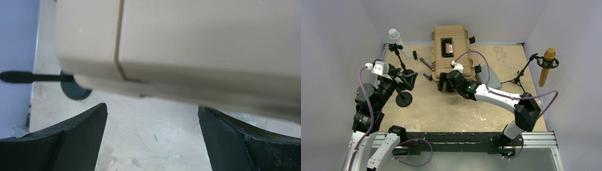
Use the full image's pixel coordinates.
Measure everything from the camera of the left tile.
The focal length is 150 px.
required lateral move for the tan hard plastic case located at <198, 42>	right
